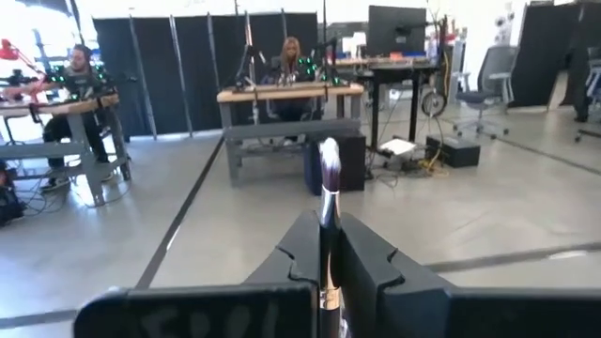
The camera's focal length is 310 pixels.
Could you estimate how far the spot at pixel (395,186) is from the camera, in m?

The camera is 2.556 m from the spot at pixel (395,186).

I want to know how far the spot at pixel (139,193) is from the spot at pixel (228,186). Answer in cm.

Approximately 78.9 cm.

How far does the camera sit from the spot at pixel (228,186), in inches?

108.3 in, roughly.

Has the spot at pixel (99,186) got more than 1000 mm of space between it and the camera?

yes

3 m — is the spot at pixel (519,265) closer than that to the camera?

yes

